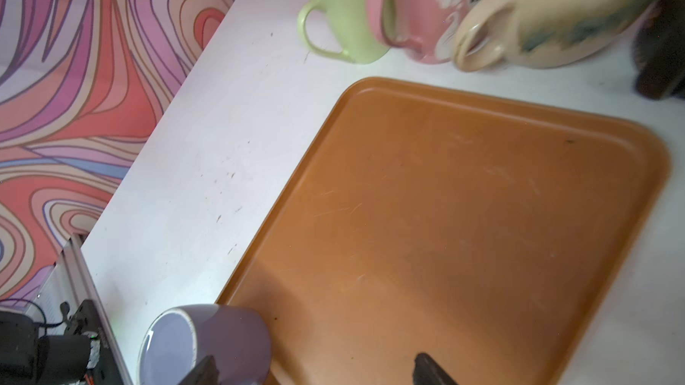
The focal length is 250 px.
1. Using the wrist camera's axes, express the position of the pink mug located at (430, 17) relative to the pale green ceramic mug located at (337, 12) as left/right, up/down and forward/back distances. Measure in metres. Use signs: + is right and up and forward. Format: JSON
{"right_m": 0.081, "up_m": -0.029, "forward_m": -0.032}
2. Going by the picture alone, is the orange tray located at (451, 227) up or down from the pink mug located at (430, 17)? One word. Format: JSON
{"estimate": "down"}
3. Seen in this image, does the gripper lie right or left of the orange tray located at (451, 227)? Format: JSON
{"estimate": "left"}
4. With the orange tray located at (451, 227) as the fixed target, is the beige mug located at (542, 31) moved down or up in the image? Format: JSON
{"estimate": "down"}
